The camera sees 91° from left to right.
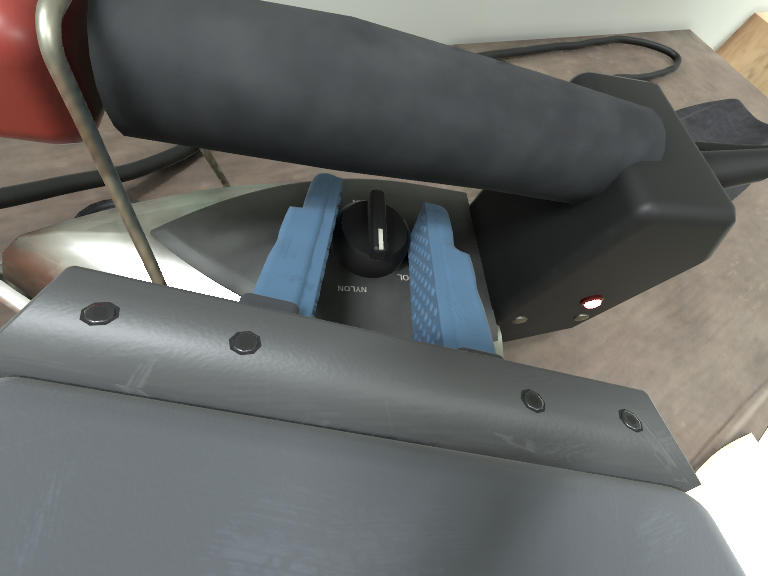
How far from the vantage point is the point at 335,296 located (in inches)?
5.56

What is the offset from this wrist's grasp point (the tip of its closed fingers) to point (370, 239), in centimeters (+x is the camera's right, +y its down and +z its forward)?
(-0.2, 1.3, -1.3)

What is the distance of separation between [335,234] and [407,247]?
0.092 feet

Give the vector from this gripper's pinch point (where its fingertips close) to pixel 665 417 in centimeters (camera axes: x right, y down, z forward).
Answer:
(18.0, 11.2, 8.9)

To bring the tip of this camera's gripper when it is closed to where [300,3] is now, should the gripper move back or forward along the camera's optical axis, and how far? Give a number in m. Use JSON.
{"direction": "forward", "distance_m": 0.130}

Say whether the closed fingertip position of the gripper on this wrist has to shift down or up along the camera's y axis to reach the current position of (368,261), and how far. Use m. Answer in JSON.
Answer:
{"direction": "down", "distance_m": 0.020}

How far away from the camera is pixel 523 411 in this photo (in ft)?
0.21

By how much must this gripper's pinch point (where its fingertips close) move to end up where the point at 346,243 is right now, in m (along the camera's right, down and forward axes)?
(-0.011, 0.014, -0.011)

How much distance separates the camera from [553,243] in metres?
0.13

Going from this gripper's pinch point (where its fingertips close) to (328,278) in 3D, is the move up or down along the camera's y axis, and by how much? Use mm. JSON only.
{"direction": "down", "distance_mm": 27}

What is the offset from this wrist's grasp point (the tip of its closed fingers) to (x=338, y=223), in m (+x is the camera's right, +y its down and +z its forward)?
(-0.015, 0.006, -0.007)

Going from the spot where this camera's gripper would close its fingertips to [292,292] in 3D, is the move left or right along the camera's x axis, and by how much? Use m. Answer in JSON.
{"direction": "left", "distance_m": 0.019}

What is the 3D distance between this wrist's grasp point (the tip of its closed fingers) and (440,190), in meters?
0.05

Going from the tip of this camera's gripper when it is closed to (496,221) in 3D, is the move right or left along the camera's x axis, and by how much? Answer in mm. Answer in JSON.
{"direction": "right", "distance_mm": 50}

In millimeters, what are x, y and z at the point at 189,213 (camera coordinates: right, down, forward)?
(-74, -28, 144)

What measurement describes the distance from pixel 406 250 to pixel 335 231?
28 millimetres

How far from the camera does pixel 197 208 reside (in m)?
0.15

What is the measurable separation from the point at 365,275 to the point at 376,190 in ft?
0.11

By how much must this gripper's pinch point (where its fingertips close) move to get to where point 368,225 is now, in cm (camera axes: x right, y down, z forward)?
(-0.3, 0.7, -0.7)

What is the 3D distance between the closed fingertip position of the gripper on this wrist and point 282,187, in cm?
4.2
